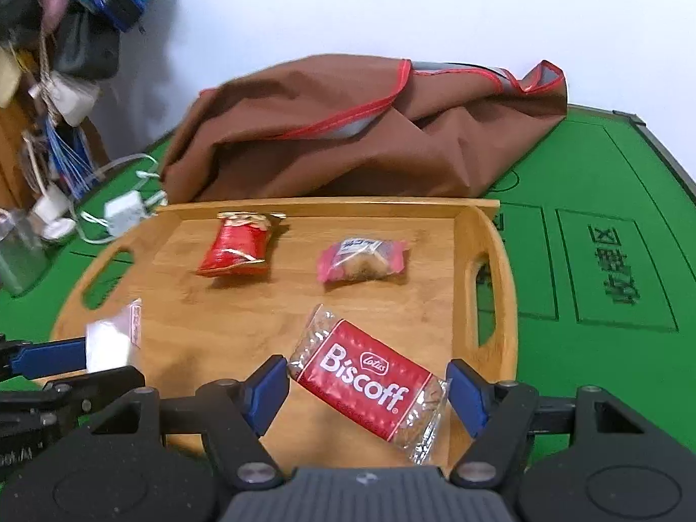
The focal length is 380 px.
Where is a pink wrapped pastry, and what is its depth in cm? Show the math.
Position in the image: (363, 259)
Endpoints: (318, 264), (406, 254)
Apparent span = √((406 − 318)² + (264 − 254)²) = 89 px
Actual span ≈ 6.7 cm
Distance from the camera = focal length × actual span / apparent span = 380 × 6.7 / 89 = 28.6 cm
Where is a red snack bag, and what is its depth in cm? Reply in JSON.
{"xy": [236, 248], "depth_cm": 28.7}
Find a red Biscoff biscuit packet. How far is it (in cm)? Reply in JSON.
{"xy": [367, 380], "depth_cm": 13.5}
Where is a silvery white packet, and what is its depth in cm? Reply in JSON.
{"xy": [111, 335], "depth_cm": 17.0}
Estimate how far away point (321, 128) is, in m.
0.316
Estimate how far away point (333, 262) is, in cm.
28.1
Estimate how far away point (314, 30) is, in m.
0.668
